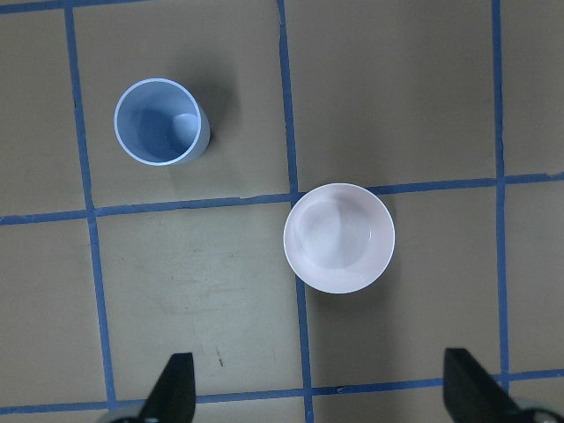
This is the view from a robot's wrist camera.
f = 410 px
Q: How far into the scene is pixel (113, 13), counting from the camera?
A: 458 mm
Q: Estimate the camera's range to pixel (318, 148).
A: 470 mm
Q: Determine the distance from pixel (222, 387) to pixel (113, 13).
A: 453 mm
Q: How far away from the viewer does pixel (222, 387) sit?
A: 496 mm
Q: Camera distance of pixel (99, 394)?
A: 497 mm
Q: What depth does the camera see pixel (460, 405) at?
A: 132 mm
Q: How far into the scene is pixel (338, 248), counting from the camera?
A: 477 mm
